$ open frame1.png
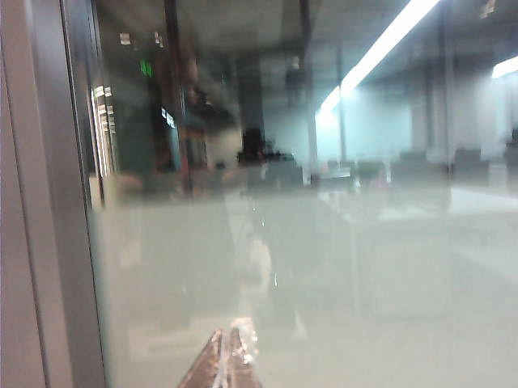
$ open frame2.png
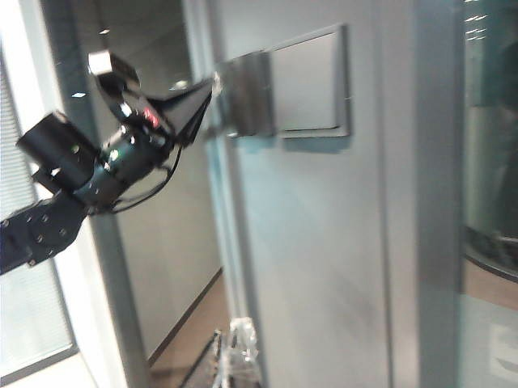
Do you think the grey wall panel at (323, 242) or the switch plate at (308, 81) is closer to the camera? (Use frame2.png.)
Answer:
The switch plate.
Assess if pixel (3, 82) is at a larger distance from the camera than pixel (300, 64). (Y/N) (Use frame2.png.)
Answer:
Y.
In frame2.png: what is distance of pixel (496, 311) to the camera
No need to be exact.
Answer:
About 309 mm.
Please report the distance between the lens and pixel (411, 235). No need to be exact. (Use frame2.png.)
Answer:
About 270 mm.
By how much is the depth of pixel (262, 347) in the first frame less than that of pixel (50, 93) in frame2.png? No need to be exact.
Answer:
808 mm.
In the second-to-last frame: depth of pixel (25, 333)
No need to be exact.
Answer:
About 387 mm.
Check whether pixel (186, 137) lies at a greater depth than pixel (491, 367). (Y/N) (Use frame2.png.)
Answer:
Y.
